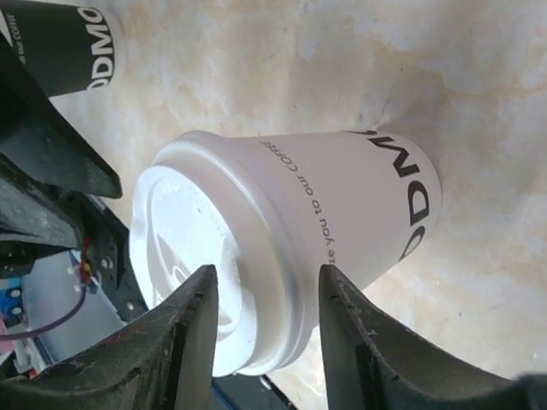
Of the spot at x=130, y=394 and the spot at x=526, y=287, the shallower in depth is the spot at x=130, y=394.
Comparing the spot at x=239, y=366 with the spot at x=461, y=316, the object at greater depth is the spot at x=461, y=316.
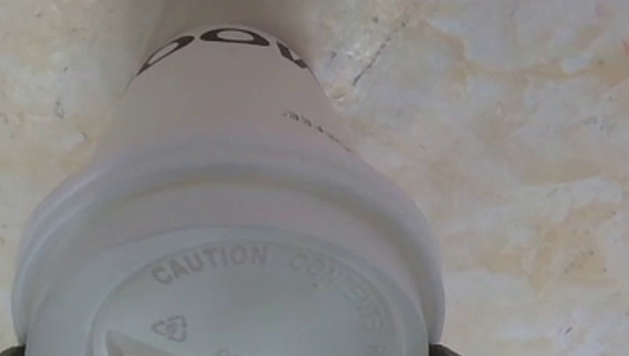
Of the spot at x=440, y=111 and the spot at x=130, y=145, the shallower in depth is the spot at x=130, y=145.
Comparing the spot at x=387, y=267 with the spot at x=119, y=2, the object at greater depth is the spot at x=119, y=2.
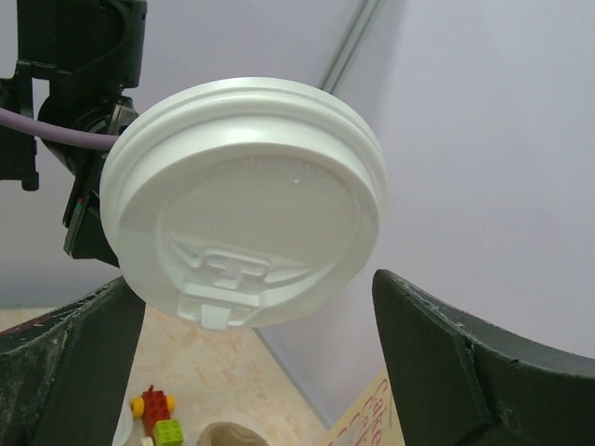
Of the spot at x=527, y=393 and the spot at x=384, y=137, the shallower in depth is the spot at x=527, y=393.
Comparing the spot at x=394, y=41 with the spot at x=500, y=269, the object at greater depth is the spot at x=394, y=41.
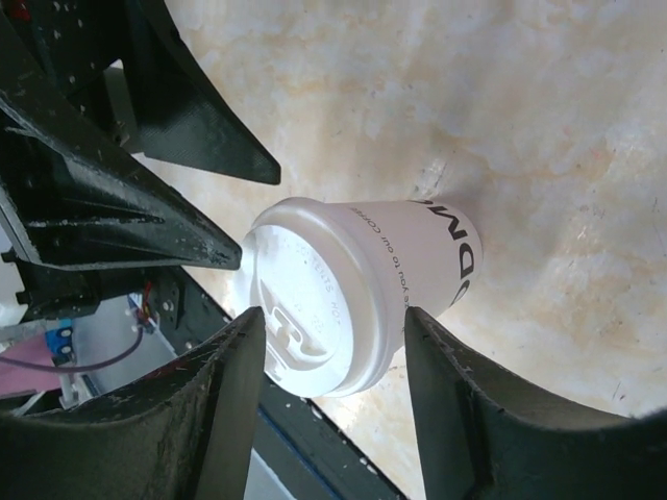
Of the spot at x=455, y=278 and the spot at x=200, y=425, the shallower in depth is the spot at x=200, y=425.
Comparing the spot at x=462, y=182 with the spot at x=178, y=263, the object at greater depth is the spot at x=462, y=182.
